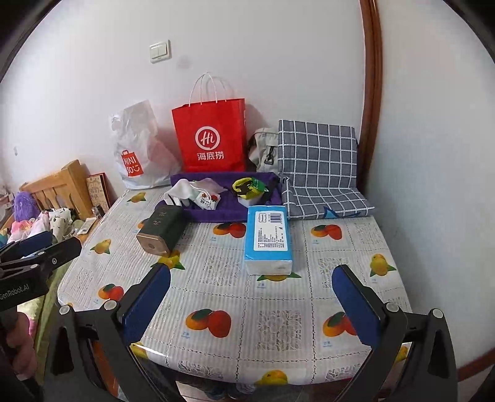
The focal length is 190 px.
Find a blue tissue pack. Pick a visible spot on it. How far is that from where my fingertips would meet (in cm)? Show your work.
Where the fingertips would meet: pixel (253, 262), depth ~ 12.9 cm
Blue tissue pack: pixel (267, 246), depth ~ 35.6 cm
Ahead = object depth - fingertip depth = 35.6 - 12.9 = 22.7 cm
Right of the fingertips ~ 2.8 cm
Down from the fingertips ~ 3.2 cm
Total distance = sqrt(ahead**2 + right**2 + down**2) = sqrt(22.7**2 + 2.8**2 + 3.2**2) = 23.1 cm
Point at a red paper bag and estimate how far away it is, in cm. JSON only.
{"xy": [210, 130], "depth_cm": 57.0}
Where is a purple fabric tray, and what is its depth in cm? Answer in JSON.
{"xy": [225, 214], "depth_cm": 47.8}
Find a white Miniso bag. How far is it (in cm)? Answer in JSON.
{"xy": [145, 162], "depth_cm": 55.2}
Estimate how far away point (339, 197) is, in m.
0.524
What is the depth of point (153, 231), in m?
0.386
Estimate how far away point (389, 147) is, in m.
0.523
